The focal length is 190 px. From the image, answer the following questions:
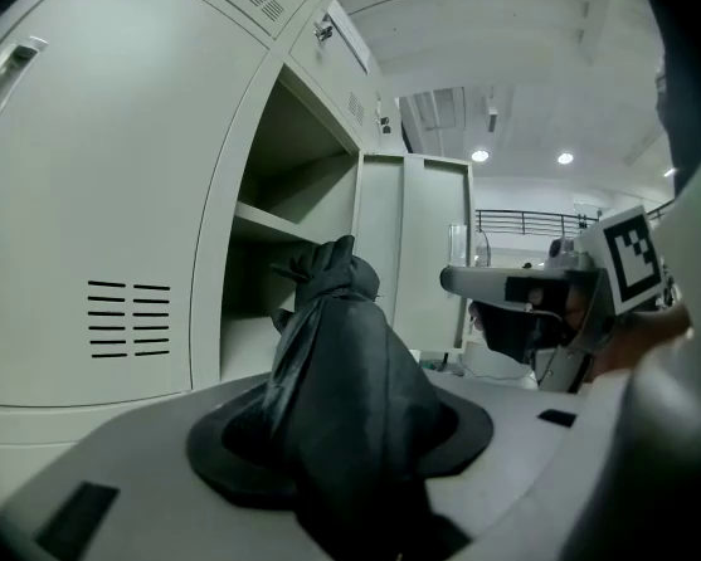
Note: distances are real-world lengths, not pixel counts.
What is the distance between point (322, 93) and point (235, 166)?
23.8 centimetres

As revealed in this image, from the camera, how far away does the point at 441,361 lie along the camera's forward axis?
1.81 m

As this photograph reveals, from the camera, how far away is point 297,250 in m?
0.46

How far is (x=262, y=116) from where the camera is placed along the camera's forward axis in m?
0.27

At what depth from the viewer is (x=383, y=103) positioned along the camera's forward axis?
48.4 cm

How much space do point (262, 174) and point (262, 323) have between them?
1.574 ft

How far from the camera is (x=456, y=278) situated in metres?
0.17

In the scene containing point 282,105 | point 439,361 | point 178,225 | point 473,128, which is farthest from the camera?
point 473,128

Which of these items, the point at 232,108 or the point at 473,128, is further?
the point at 473,128

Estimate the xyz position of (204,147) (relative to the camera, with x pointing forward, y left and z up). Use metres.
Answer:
(0.122, 0.133, 0.123)

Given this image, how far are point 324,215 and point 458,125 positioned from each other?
525.3 centimetres

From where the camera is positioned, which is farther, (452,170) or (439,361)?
(439,361)

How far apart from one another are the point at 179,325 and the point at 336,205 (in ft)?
1.25

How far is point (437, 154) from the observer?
456.3cm

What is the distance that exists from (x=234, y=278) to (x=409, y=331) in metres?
0.53

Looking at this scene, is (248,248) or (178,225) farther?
(248,248)

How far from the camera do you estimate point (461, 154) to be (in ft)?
14.15

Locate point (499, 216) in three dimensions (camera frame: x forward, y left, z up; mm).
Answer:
(4852, -4536, 1849)

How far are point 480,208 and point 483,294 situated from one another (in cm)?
653.3

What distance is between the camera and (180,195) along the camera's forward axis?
0.381ft

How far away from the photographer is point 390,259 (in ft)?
1.25

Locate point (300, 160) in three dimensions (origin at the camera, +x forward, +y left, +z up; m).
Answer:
(0.457, 0.136, 0.334)

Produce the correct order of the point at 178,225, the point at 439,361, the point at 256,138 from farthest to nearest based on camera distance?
the point at 439,361, the point at 256,138, the point at 178,225
